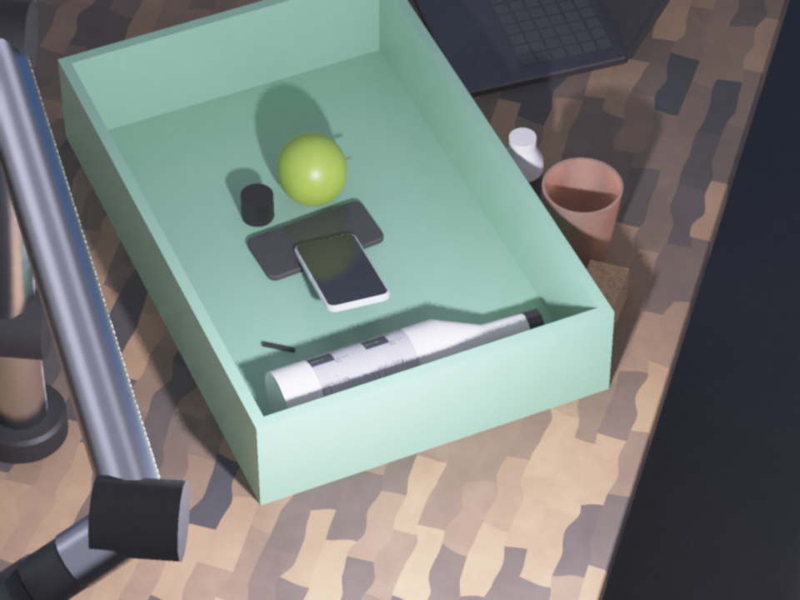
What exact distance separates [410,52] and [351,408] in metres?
0.574

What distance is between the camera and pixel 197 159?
358.1 cm

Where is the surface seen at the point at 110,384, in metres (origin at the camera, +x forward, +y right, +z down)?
(2.751, -0.254, 0.074)

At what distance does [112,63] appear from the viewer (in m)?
3.546

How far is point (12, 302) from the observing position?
3135 mm

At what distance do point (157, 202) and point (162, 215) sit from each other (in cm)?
2.2

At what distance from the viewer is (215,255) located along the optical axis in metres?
3.476

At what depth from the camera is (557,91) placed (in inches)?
144.22

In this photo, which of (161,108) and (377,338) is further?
(161,108)

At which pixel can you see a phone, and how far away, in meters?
[310,229], 3.492 meters

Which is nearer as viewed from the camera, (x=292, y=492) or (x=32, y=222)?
(x=32, y=222)

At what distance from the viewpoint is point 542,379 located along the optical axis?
10.778 feet

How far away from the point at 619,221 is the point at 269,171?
1.320 ft

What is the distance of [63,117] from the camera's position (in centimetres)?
363.3

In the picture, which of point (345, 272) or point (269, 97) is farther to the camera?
point (269, 97)

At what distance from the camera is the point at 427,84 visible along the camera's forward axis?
3.574 meters

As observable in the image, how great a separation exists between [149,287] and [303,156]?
0.741 feet

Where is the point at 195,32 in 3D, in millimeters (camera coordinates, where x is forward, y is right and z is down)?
(3565, -233, -305)
